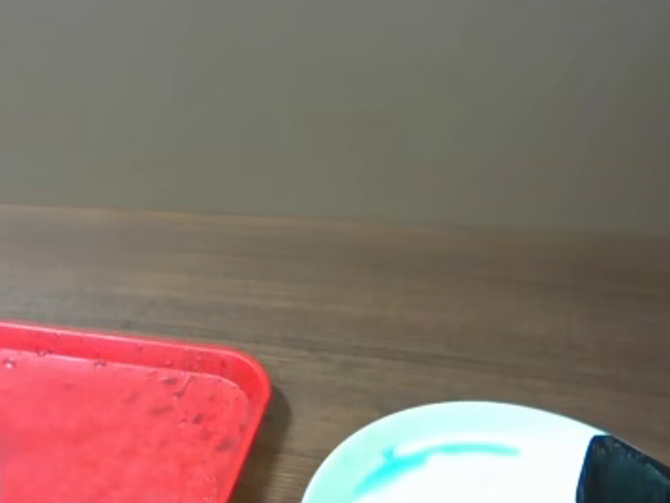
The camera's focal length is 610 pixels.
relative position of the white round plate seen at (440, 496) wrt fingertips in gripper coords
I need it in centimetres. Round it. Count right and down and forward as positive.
8, 17, 15

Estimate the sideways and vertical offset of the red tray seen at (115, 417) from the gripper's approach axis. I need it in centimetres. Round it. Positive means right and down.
-11, 18

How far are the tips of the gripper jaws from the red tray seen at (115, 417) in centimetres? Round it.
31

